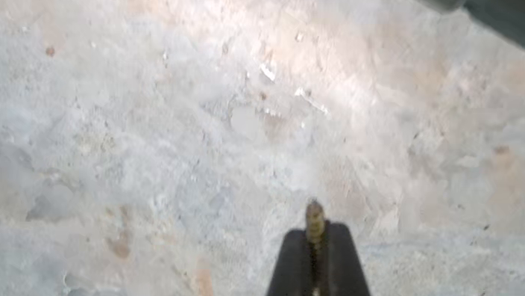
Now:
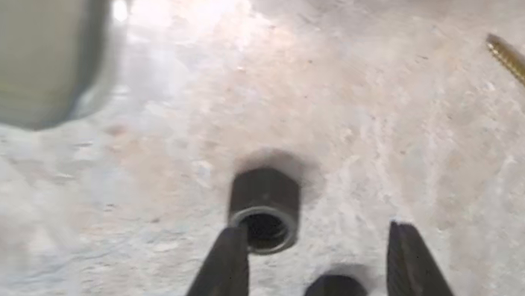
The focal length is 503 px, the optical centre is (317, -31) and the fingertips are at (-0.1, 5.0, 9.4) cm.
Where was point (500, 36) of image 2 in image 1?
out of view
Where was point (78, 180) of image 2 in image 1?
[449, 180]
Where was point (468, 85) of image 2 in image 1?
out of view
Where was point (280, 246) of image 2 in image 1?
out of view
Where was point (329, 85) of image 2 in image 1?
out of view
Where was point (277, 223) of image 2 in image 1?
out of view
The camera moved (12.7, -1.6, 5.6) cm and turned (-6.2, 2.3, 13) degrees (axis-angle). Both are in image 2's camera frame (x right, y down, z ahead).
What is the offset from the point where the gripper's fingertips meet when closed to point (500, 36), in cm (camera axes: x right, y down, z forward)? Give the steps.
Match in image 1: out of view, so can't triangulate
Depth by eye ≈ 12.9 cm
Right of the camera = (x - centre x) × depth / focal length = (500 - 317) × 12.9 / 503 = 4.7 cm
Down from the camera = (y - centre y) × depth / focal length = (36 - (-31)) × 12.9 / 503 = 1.7 cm
Offset = (right, down, depth) - fingertips = (4.7, 1.7, 12.9) - (-0.1, 5.0, 9.4) = (4.8, -3.3, 3.5) cm
Would the fingertips close on that exact spot? no
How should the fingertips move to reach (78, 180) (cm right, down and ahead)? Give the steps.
Match in image 1: (449, 180)
Lens distortion: small
With the camera's turn undone = (449, 180) rotated by (6.2, -2.3, -13) degrees = (460, 86)
Parallax in x = 460 - 78 = 382 px
Pixels from centre = 460 - 317 = 143 px
Depth = (focal length × move right - pixels from centre × move ahead) / parallax = (503 × 12.7 - 143 × 5.6) / 382 = (6388.1 - 800.8) / 382 = 5587.3 / 382 = 14.6 cm
Right of the camera ≈ -6.9 cm
Down from the camera ≈ 5.7 cm
Offset = (right, down, depth) - fingertips = (-6.9, 5.7, 14.6) - (-0.1, 5.0, 9.4) = (-6.8, 0.7, 5.2) cm
Would the fingertips close on that exact spot? no
